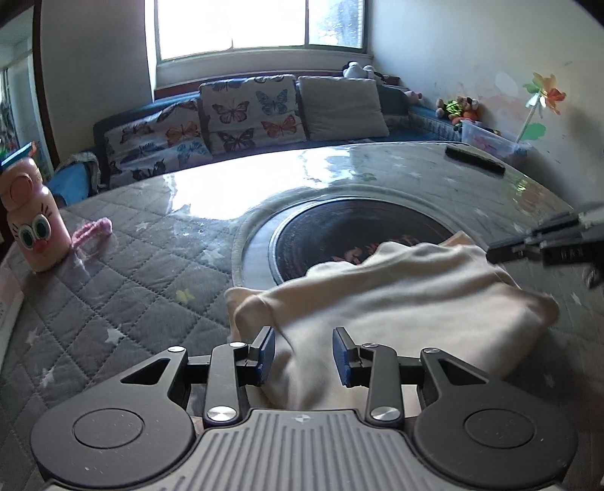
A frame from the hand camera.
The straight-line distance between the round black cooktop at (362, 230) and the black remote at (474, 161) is 457 mm.
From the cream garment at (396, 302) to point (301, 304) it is 79 mm.
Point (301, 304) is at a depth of 210 mm.
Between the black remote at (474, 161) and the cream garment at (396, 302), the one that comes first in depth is the cream garment.
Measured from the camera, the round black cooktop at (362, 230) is 331 mm away.
